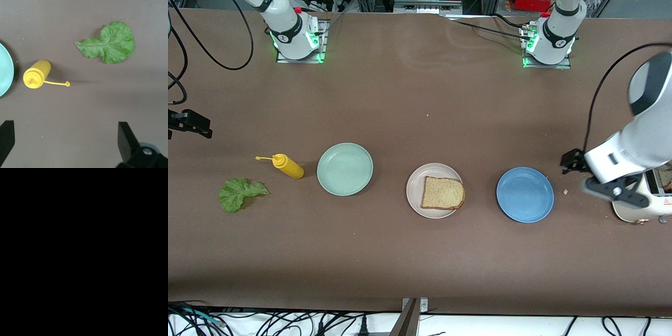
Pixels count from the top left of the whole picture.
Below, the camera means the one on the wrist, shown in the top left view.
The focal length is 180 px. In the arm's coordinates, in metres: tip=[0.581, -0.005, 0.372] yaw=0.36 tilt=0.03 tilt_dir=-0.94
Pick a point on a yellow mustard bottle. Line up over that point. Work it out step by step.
Yellow mustard bottle: pixel (37, 74)
Where the gripper would land: (73, 63)
Offset right in the image ≈ -0.077 m
Offset up in the image ≈ 0.000 m
Image right, in the arm's axes = (cos(yaw), sin(yaw)) = (cos(0.36), sin(0.36)) = (0.936, 0.352)
Image up, in the arm's axes = (-sin(yaw), cos(yaw)) = (-0.352, 0.936)
Move = offset right × image right + offset up × image up = -0.077 × (0.936, 0.352) + 0.000 × (-0.352, 0.936) = (-0.072, -0.027) m
Goal = tip + move = (0.581, -0.005) + (-0.072, -0.027) = (0.509, -0.032) m
Distance to move = √((-0.072)² + (-0.027)²) = 0.077 m
Lined up already (within 0.02 m)? 0.077 ≥ 0.02, so no
